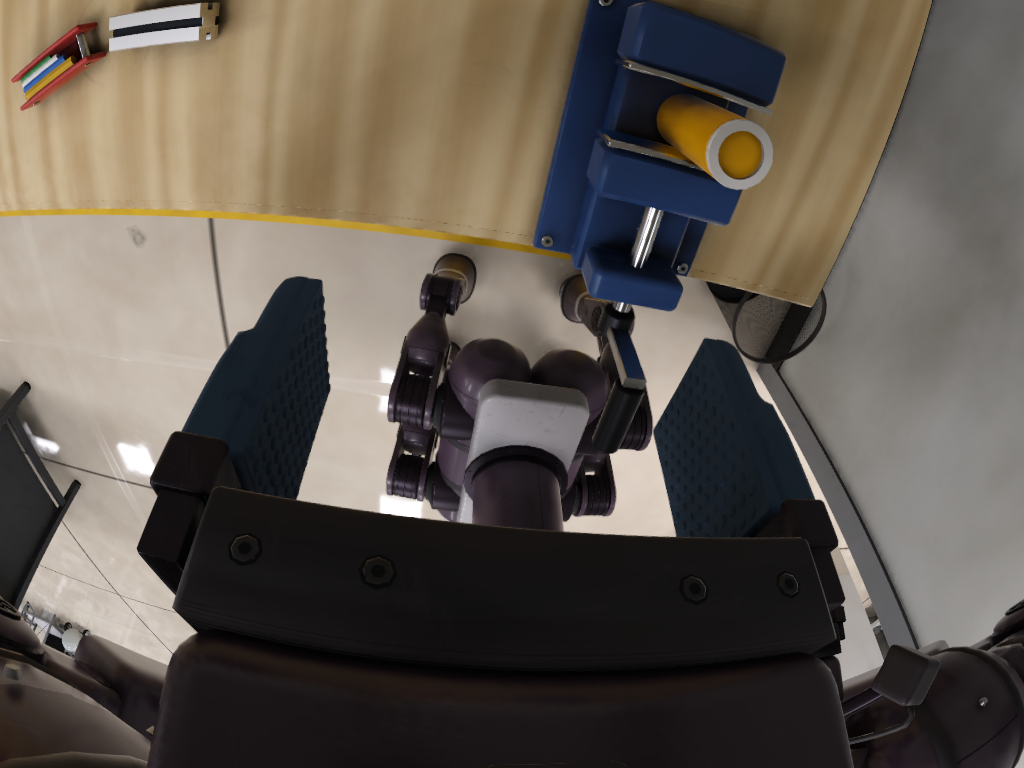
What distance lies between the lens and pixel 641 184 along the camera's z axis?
0.30 m

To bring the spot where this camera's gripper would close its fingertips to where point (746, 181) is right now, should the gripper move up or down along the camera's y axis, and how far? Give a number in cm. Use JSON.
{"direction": "up", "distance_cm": 10.5}

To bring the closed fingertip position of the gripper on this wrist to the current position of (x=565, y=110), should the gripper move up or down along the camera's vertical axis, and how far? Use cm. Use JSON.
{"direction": "up", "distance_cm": 19.4}

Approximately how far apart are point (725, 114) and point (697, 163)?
0.04 m

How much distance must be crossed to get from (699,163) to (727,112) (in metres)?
0.04

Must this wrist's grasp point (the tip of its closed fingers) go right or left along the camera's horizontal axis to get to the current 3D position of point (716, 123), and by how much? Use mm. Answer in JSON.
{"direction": "right", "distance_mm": 109}

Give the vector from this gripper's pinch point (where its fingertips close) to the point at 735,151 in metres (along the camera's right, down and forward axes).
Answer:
(0.120, -0.119, 0.104)

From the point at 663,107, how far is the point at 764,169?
0.10m

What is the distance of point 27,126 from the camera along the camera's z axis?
290 millimetres

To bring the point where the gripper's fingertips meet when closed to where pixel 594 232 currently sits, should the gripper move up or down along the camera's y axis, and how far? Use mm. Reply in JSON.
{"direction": "up", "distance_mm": 108}

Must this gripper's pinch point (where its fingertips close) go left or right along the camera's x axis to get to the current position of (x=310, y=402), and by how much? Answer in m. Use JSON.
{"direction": "left", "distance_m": 0.048}

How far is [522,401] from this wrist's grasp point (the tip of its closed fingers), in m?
0.69

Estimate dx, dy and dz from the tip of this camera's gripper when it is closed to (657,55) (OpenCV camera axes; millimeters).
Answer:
(85, -186, 115)

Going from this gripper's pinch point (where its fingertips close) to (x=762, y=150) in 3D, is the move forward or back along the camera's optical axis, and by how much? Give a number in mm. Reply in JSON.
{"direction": "forward", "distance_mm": 101}

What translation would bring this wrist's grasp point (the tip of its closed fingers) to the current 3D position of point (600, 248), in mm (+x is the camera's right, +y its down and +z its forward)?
(67, -96, 237)

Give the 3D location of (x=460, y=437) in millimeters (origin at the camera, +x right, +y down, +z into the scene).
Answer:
(-94, 97, 922)

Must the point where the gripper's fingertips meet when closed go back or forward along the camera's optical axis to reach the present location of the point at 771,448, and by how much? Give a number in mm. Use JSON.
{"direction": "back", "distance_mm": 33}

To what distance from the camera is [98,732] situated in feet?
0.23

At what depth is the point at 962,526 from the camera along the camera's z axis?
27.67 inches

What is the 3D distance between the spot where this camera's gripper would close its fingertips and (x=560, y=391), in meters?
0.72
